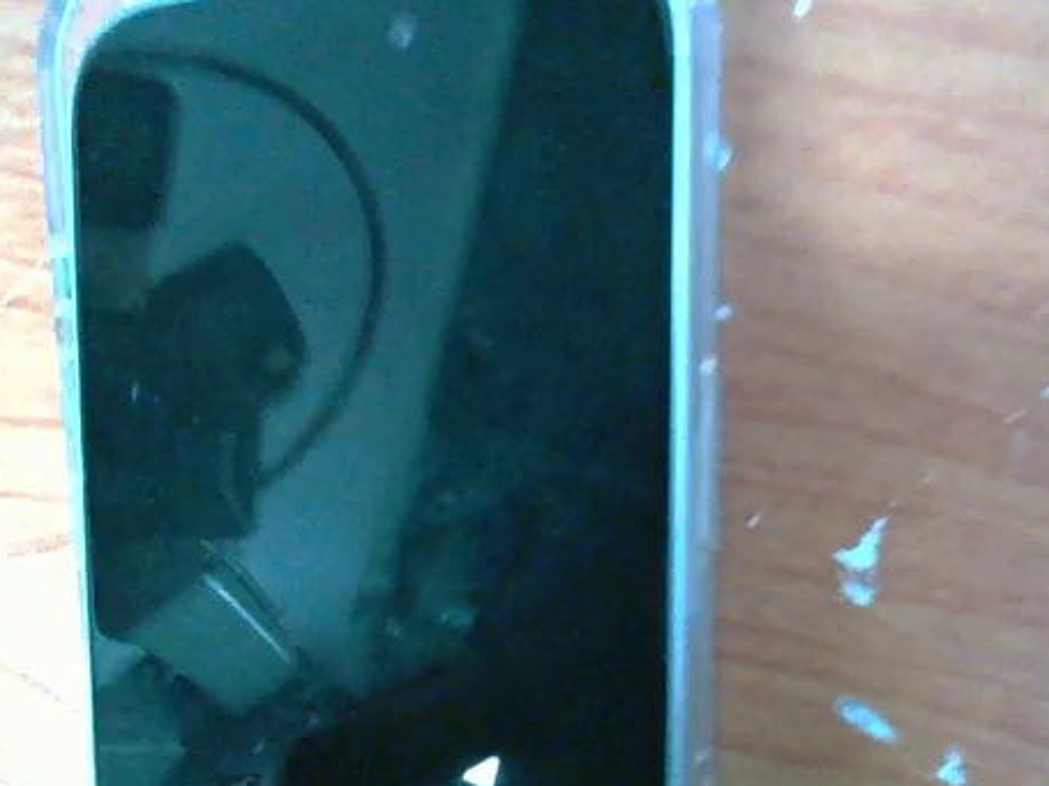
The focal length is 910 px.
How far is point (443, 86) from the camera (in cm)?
8.7
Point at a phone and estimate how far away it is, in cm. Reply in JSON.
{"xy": [383, 217], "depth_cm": 9.1}
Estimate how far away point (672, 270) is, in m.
0.085
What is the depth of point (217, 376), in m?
0.099
